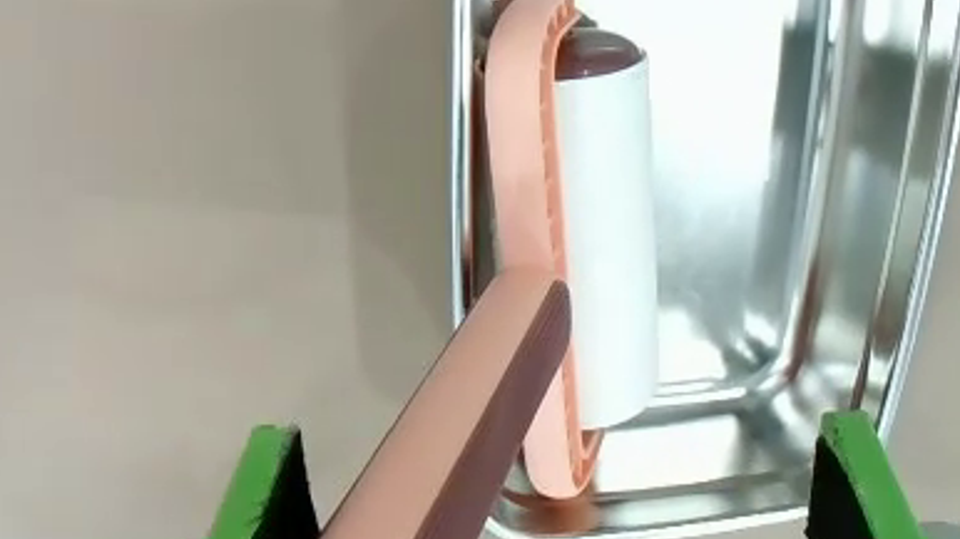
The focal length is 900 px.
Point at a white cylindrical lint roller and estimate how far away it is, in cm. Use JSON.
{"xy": [603, 73], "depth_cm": 20.2}
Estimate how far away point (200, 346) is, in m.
0.262
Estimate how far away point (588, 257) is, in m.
0.216
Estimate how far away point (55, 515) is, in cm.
27.6
